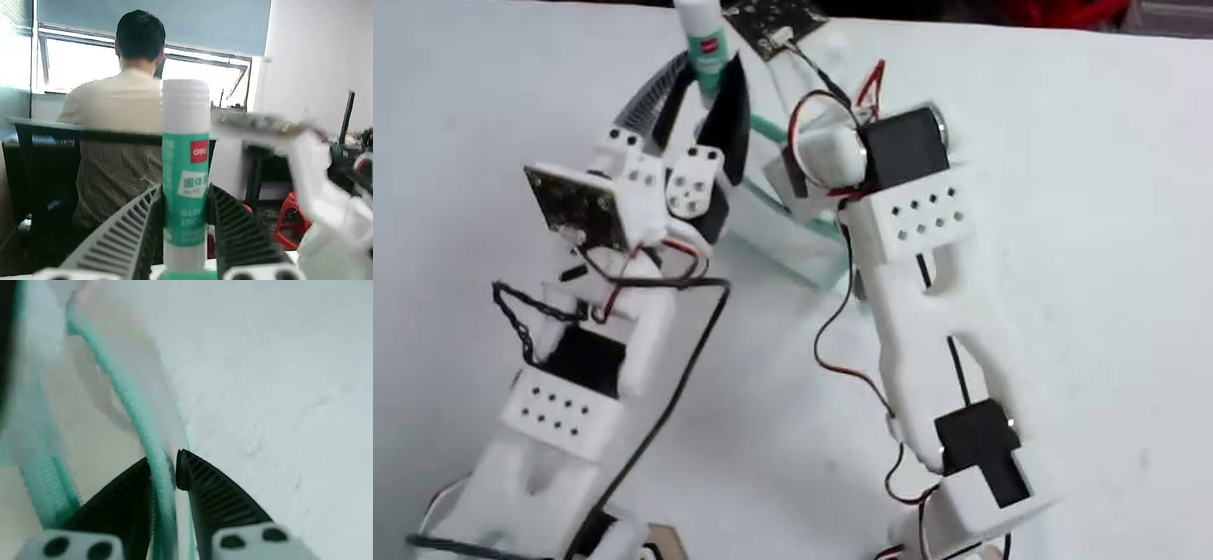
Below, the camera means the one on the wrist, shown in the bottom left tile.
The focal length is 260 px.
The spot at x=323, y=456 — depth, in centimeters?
About 32 cm from the camera.

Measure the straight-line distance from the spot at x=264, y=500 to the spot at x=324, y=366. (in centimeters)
I get 18 cm.

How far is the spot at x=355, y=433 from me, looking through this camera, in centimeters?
The depth is 32 cm.

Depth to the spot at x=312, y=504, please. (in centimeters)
About 31 cm.

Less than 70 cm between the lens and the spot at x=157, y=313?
Yes

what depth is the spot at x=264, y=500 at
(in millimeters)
The spot at x=264, y=500 sits about 307 mm away.

